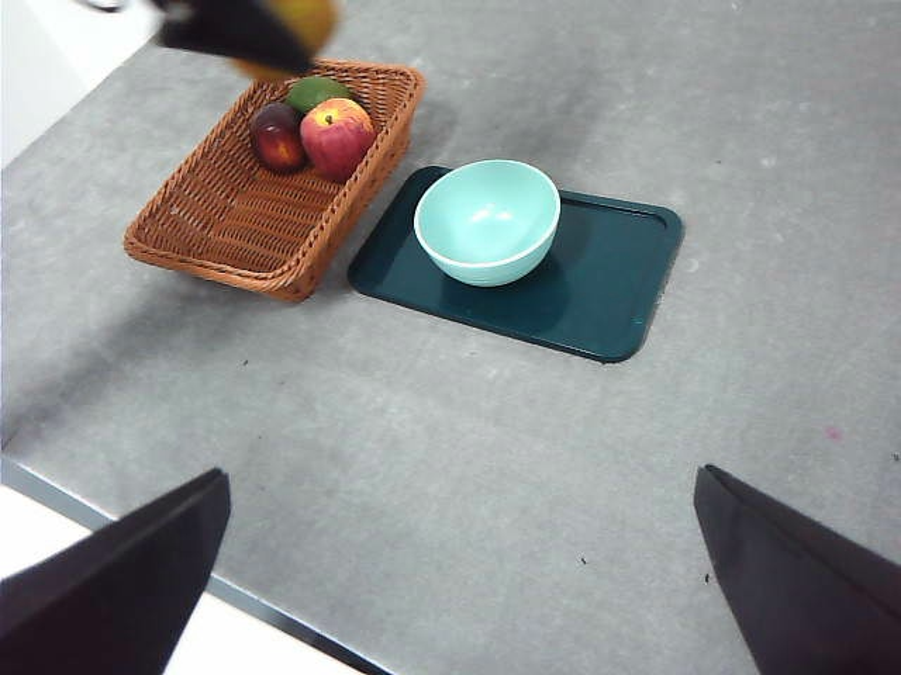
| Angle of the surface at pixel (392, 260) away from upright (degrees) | 90 |
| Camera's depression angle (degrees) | 54 |
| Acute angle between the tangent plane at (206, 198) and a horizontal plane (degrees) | 75 |
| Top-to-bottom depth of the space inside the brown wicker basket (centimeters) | 5.7 |
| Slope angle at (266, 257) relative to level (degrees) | 0 |
